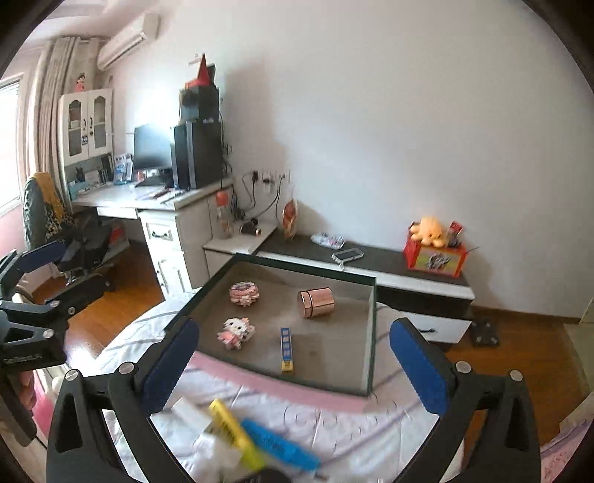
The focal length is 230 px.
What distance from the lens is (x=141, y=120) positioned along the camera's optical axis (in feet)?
4.368

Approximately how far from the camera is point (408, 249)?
113.9cm

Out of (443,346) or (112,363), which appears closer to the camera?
(112,363)

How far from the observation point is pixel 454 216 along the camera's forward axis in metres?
1.051

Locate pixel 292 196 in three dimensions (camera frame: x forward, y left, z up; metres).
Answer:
(1.291, -0.003, 0.335)

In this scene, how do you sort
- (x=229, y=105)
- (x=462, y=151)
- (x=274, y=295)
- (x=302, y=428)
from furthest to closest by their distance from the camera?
(x=229, y=105), (x=462, y=151), (x=274, y=295), (x=302, y=428)

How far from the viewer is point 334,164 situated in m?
1.142

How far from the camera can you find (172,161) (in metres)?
1.024

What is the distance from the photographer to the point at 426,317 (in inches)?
37.68

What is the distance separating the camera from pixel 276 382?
22.8 centimetres

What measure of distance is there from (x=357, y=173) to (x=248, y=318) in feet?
3.348

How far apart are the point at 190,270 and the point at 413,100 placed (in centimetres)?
146.4

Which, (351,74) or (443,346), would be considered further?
(443,346)

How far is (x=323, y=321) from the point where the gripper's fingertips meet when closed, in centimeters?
25.0

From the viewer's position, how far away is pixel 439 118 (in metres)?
0.849

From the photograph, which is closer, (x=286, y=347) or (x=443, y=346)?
(x=286, y=347)

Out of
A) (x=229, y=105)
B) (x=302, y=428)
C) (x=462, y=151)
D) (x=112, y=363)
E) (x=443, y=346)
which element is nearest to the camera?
(x=302, y=428)

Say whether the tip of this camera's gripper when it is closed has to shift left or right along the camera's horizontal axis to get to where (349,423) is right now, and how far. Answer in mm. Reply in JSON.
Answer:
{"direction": "right", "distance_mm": 68}

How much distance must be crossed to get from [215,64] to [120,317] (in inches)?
69.54

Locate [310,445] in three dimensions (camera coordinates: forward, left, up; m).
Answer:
(0.190, -0.021, -0.213)

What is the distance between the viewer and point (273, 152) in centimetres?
120.4

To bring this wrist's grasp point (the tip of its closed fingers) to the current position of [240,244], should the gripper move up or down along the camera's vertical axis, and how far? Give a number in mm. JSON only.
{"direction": "up", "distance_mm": 89}

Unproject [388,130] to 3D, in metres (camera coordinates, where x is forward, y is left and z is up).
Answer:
(0.973, -0.495, 0.636)

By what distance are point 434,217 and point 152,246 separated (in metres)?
1.559

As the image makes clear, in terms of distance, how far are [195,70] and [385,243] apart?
155.6 centimetres

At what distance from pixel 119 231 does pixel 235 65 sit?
1.883m

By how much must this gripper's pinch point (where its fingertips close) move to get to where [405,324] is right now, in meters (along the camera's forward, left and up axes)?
(-0.035, -0.052, 0.004)
